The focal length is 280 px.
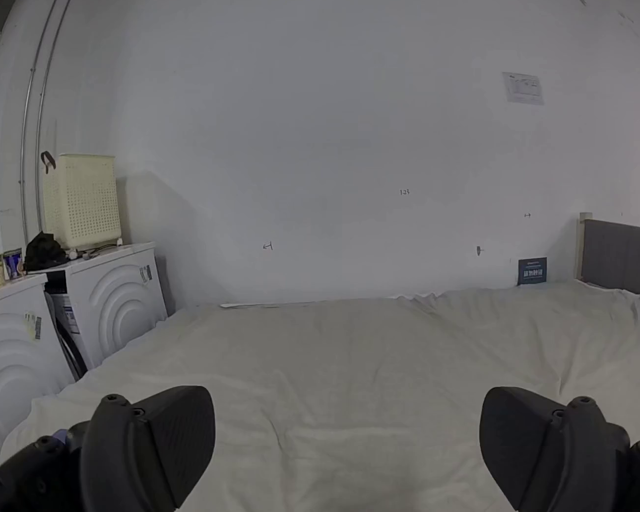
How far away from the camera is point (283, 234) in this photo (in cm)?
128.5

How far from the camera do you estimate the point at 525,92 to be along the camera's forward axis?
3.172 feet

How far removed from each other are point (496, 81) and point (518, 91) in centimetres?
12.4

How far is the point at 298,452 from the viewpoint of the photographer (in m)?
0.425

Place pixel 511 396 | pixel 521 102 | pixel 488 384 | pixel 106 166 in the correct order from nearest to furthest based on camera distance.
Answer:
pixel 511 396 < pixel 488 384 < pixel 521 102 < pixel 106 166

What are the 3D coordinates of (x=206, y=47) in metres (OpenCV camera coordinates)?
(-0.640, -1.123, 1.172)

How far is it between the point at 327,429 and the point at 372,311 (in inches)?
23.60

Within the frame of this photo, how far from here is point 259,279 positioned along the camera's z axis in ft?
4.413

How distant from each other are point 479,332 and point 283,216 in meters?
0.936

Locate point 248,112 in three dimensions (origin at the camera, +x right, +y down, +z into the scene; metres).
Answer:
(-0.349, -0.685, 1.207)

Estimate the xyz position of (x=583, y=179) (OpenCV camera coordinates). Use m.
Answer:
(1.338, -0.403, 0.974)

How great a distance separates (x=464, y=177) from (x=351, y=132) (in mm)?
545

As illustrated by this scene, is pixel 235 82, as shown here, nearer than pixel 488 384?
No

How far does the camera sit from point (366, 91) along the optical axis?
3.627 feet

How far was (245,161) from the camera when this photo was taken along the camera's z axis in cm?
125.3

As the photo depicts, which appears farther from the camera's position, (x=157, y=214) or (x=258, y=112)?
(x=157, y=214)

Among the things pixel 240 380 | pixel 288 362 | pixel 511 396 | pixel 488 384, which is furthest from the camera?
pixel 288 362

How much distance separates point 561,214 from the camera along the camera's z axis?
3.400ft

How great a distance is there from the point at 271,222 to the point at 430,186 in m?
0.738

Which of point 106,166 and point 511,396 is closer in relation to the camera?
point 511,396

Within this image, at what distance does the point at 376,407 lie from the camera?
523 millimetres

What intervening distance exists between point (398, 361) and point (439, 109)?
1064mm

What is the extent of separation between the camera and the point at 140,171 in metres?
1.360
